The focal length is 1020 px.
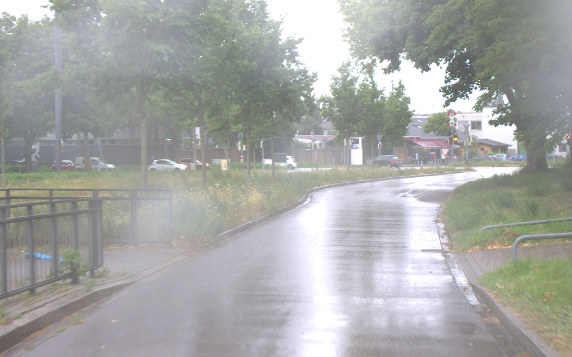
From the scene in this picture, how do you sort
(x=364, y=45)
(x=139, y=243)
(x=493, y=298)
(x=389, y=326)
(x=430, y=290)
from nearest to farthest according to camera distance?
(x=389, y=326) < (x=493, y=298) < (x=430, y=290) < (x=139, y=243) < (x=364, y=45)

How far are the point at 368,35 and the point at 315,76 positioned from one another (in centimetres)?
587

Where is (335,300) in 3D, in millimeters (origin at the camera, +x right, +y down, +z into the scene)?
(552, 1350, 11027)

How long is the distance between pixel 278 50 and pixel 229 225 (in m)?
15.8

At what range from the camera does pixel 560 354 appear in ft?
24.7

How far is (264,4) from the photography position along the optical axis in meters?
33.9

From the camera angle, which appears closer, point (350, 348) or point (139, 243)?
point (350, 348)

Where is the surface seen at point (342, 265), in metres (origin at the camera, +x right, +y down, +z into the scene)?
(0.83, 1.27, 14.44)

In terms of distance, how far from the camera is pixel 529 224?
1897 centimetres

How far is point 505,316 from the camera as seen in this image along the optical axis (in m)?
9.70

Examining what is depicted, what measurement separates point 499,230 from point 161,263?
6112 mm

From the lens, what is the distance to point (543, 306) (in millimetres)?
9540

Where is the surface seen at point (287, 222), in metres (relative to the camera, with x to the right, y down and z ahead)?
(0.07, 1.07, 22.92)

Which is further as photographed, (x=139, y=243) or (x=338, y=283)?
(x=139, y=243)

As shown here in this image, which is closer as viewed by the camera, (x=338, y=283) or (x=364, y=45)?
(x=338, y=283)

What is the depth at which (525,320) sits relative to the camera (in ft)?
30.1

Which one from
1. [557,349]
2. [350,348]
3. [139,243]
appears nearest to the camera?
[557,349]

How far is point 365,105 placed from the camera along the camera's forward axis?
196 ft

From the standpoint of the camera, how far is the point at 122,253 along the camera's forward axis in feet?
51.2

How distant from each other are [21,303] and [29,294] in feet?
0.57

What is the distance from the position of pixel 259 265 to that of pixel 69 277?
3905 mm

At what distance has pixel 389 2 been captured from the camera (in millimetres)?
41676

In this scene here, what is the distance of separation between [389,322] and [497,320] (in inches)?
43.3
